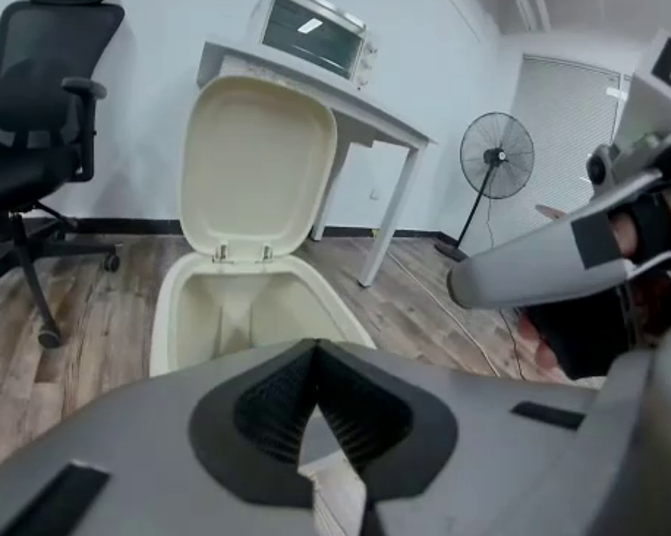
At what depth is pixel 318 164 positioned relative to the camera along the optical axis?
283 mm

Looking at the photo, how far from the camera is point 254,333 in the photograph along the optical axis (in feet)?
1.369

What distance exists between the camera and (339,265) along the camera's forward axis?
1.246 m

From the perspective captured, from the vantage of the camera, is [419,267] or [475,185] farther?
[475,185]

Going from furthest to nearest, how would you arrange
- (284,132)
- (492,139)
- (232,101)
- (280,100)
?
(492,139) → (284,132) → (280,100) → (232,101)

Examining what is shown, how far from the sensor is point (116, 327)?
46.6 cm

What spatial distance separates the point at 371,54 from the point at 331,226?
3.544 ft

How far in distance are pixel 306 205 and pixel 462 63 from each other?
2281 mm

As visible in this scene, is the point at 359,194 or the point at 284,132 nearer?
the point at 284,132

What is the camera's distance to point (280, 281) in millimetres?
367

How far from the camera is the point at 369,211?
167.1 centimetres

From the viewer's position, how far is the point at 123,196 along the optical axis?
70.5 cm

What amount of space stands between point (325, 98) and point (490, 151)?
2002 mm

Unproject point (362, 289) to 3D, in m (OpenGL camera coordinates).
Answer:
(0.137, -0.108, -1.122)

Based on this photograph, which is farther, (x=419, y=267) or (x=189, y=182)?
(x=419, y=267)

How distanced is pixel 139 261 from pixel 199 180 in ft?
2.624

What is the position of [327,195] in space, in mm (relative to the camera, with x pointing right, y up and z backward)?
(-44, 436, -1278)

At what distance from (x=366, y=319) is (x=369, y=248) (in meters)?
0.788

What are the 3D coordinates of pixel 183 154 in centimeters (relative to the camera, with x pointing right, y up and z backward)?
(-15.6, 11.4, -17.7)

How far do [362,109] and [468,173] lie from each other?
1.676m

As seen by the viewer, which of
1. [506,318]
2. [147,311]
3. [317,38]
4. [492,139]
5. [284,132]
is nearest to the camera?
[284,132]

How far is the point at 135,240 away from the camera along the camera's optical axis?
2.572 feet

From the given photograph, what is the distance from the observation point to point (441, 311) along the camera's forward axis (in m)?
1.170
